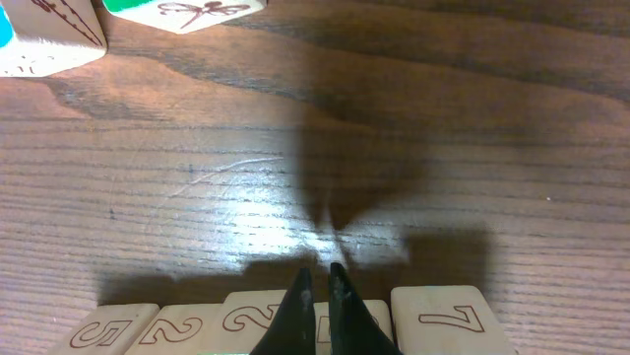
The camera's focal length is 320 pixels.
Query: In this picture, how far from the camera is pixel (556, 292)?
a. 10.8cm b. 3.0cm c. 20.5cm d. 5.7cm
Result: a
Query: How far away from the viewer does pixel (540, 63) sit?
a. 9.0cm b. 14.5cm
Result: a
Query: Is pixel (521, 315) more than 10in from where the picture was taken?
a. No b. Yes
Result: a
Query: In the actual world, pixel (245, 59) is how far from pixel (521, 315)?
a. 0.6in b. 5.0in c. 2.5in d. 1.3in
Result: b
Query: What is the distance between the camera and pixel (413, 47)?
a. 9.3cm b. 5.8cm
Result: a
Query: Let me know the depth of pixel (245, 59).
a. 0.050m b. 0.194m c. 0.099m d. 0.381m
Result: c
